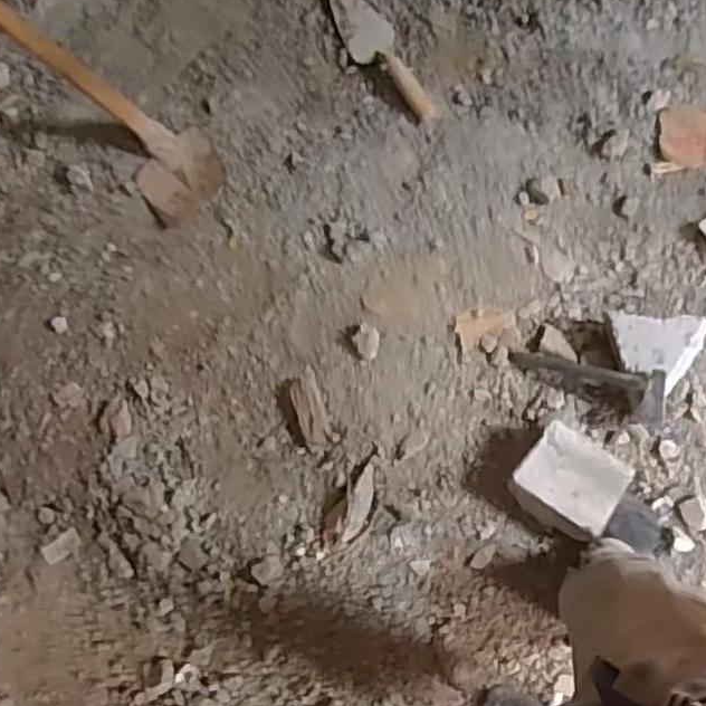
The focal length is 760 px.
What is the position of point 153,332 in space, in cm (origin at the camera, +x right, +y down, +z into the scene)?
(-36.7, -2.1, 154.2)

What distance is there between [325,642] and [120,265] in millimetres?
836

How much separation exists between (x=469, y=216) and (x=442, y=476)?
46.9 cm

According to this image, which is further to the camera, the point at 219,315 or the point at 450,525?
the point at 219,315

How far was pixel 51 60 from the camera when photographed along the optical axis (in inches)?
53.46

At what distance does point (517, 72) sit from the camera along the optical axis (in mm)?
1477

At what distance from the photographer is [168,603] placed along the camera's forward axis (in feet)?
4.422

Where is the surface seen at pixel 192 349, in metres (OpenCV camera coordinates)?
(-0.290, 0.010, 1.505)

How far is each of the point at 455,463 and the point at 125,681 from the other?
0.705m

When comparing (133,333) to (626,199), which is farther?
(133,333)

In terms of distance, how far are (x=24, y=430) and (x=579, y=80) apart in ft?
3.977

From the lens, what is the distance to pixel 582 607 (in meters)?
0.752

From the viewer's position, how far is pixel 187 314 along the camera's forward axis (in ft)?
5.043

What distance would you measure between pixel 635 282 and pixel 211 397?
2.581ft

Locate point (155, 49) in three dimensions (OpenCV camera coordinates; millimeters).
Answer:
(-366, -562, 1689)

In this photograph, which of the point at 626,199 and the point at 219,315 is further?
the point at 219,315

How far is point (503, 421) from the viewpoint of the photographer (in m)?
1.301

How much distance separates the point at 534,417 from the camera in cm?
128.5

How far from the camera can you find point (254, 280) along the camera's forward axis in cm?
151.4

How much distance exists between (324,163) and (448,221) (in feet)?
0.880

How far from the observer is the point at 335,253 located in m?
1.459
